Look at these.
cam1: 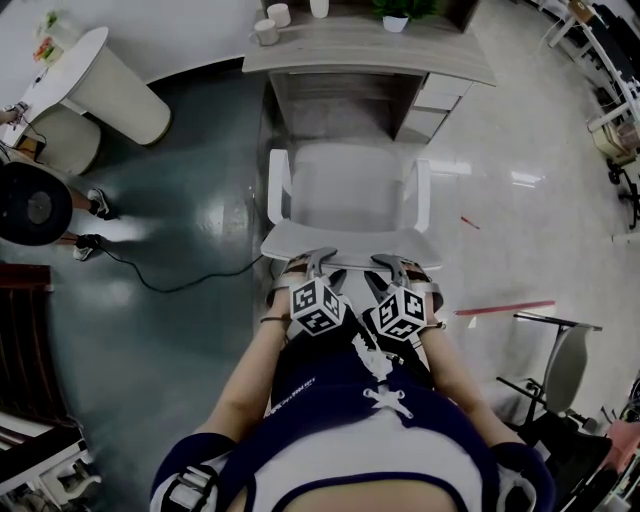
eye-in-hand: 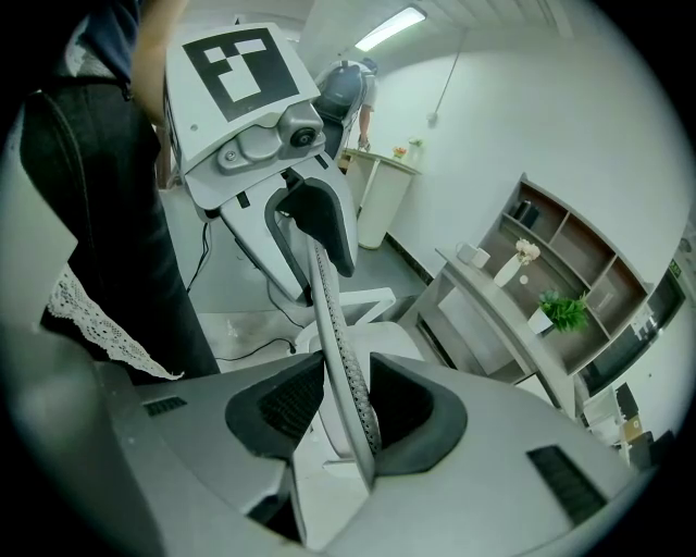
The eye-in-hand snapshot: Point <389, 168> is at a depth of 1.065 meters.
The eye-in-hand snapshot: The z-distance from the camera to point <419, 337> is 1.235 meters.
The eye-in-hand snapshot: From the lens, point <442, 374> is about 0.068 meters away.
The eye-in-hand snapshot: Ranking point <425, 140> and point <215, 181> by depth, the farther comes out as point <425, 140>.
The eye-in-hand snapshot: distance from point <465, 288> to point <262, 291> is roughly 0.968 meters
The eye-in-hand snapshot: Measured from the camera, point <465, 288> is 0.657 meters away.
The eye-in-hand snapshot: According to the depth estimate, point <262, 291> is 0.754 meters from the camera.
